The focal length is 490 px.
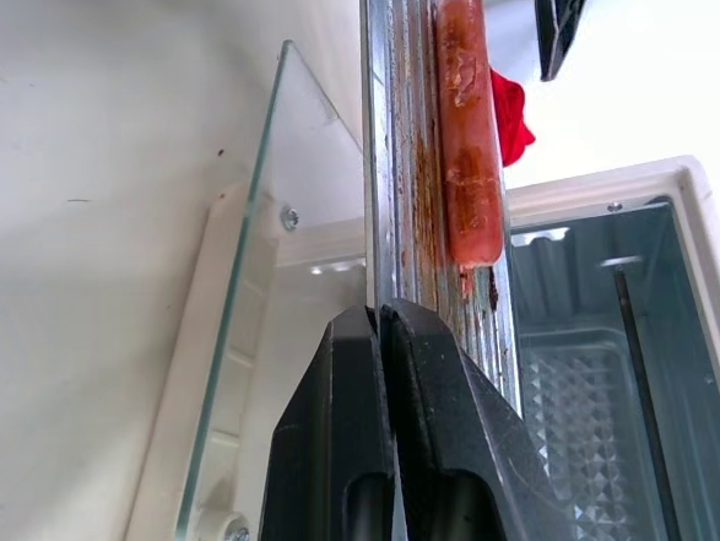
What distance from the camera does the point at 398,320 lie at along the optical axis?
0.08 m

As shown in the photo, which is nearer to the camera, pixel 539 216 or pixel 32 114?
pixel 32 114

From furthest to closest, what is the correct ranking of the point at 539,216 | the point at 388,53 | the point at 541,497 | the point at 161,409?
the point at 539,216 → the point at 161,409 → the point at 388,53 → the point at 541,497

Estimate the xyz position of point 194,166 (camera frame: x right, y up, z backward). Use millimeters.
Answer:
(-69, 43, -199)

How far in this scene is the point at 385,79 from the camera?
0.11 m

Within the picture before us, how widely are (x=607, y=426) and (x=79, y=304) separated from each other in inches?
13.87

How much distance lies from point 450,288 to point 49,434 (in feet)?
0.41

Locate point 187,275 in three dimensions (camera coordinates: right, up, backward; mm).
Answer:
(-68, -2, -187)

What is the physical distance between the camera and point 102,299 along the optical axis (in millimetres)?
154

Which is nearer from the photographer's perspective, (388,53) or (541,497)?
(541,497)

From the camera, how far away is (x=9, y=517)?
11.9cm

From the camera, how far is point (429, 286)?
0.446 ft

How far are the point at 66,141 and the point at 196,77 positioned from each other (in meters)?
0.08

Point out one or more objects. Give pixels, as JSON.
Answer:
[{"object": "door", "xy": [241, 351]}]

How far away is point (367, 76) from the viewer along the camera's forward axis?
0.10 meters

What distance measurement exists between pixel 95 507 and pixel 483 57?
18.7 centimetres

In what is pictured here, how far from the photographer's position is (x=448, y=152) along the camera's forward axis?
0.16 metres

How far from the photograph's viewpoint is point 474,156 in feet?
0.50
